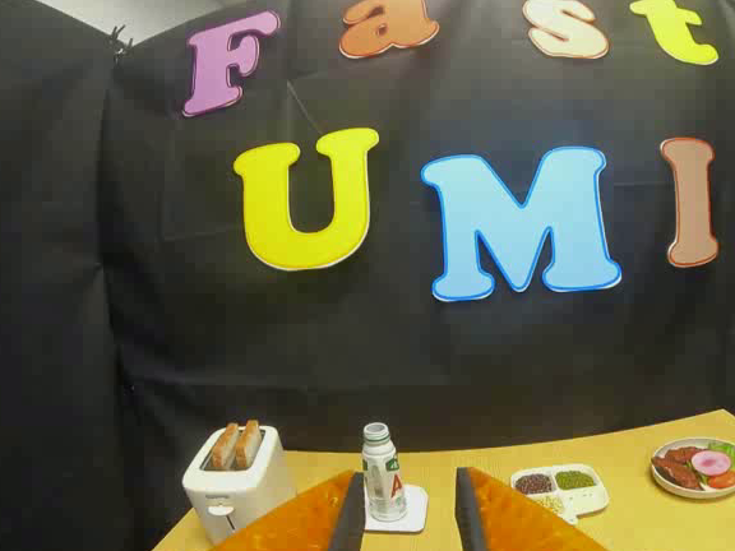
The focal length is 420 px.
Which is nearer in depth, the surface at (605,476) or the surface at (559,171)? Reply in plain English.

The surface at (605,476) is nearer.

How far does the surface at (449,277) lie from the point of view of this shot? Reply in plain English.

Somewhere near 77.0cm.

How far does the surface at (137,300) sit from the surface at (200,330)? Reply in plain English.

Just about 20.2cm.

